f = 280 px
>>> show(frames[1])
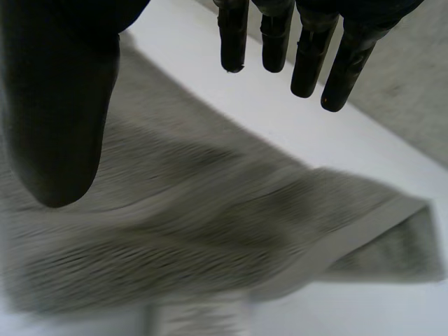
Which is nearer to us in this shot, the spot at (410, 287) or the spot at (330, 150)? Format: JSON {"estimate": "spot at (410, 287)"}
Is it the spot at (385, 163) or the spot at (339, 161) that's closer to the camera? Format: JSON {"estimate": "spot at (339, 161)"}
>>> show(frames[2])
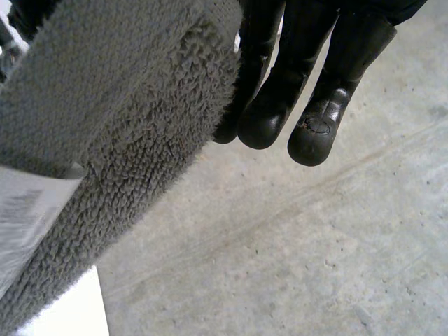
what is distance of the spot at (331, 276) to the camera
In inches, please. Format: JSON {"estimate_in": 25.2}
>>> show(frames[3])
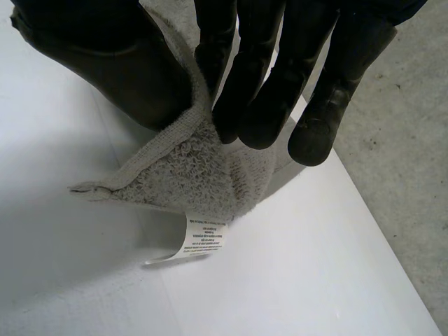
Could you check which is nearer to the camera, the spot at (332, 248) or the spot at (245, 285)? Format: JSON {"estimate": "spot at (245, 285)"}
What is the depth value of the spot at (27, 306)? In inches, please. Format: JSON {"estimate_in": 4.6}
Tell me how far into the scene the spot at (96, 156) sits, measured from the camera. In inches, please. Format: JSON {"estimate_in": 6.9}
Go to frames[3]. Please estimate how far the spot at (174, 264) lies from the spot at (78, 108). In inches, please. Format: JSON {"estimate_in": 4.8}
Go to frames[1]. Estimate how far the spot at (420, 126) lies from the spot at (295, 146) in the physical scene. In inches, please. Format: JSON {"estimate_in": 14.8}
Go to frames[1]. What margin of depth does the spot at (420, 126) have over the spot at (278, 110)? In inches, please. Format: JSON {"estimate_in": 5.2}
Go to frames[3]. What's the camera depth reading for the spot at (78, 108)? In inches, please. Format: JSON {"estimate_in": 7.3}
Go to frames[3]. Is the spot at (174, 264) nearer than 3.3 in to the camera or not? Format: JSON {"estimate": false}
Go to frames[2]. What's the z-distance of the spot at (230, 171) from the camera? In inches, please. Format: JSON {"estimate_in": 32.1}
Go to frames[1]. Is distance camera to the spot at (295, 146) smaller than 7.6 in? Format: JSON {"estimate": false}
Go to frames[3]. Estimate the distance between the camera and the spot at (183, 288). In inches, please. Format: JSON {"estimate_in": 6.8}
